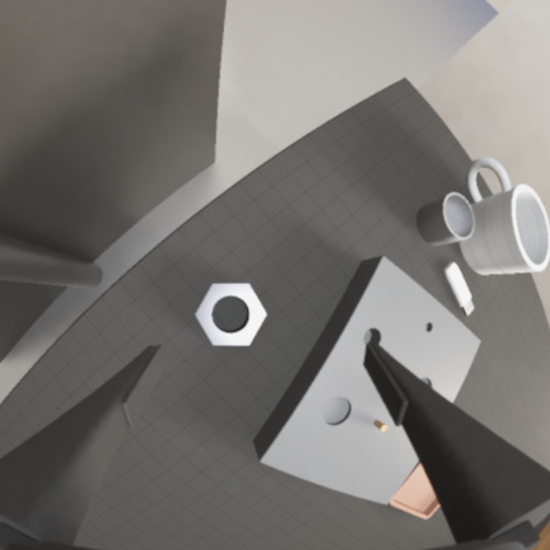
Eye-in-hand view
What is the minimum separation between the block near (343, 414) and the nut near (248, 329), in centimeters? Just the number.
4.6
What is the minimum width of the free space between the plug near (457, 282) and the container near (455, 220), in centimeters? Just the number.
2.1
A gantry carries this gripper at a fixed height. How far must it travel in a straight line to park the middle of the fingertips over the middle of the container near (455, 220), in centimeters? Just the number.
19.2
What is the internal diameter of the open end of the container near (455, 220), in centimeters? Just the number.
3.6
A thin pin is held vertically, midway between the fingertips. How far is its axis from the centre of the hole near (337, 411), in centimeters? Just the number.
8.3
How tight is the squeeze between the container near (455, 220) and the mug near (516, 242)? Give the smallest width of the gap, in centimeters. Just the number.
1.5
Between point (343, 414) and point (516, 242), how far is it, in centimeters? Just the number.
19.2
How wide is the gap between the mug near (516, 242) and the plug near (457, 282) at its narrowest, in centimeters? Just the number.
2.0
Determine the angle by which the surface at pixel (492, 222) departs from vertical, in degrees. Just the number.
1
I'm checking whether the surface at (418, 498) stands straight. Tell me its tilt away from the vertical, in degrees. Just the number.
90
